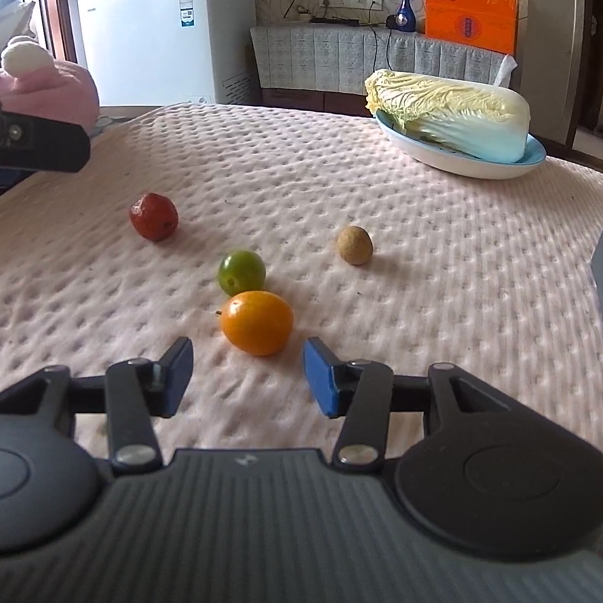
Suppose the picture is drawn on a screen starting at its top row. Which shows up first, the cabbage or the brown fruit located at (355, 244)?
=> the cabbage
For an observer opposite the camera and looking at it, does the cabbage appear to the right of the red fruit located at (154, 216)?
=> no
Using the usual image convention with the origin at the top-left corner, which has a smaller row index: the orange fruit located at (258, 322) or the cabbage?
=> the cabbage
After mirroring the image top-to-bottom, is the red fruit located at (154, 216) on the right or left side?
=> left
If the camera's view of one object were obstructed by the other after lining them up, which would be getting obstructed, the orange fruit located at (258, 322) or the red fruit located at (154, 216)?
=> the red fruit
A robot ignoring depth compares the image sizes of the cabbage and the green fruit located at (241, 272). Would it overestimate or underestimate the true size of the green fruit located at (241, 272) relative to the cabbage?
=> overestimate
